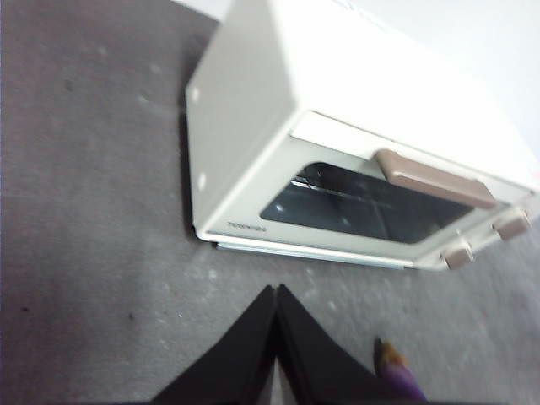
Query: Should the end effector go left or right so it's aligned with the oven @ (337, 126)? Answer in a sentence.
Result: To bring the tool in line with the oven @ (337, 126), nudge it right.
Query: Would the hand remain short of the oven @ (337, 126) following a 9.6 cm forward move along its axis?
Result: Yes
